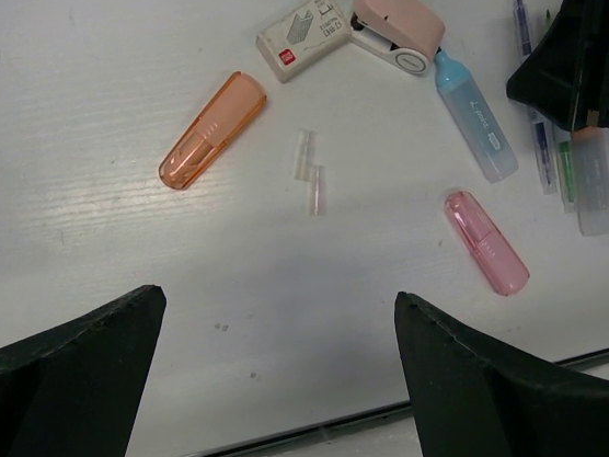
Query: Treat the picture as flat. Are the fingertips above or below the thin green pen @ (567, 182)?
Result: below
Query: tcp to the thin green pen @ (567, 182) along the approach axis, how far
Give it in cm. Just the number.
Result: 16.1
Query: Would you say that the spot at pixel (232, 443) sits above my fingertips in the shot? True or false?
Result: false
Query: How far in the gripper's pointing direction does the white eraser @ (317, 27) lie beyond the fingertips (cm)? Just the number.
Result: 19.5
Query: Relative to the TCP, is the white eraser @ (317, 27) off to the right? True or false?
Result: true
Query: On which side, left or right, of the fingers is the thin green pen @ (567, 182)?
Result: right
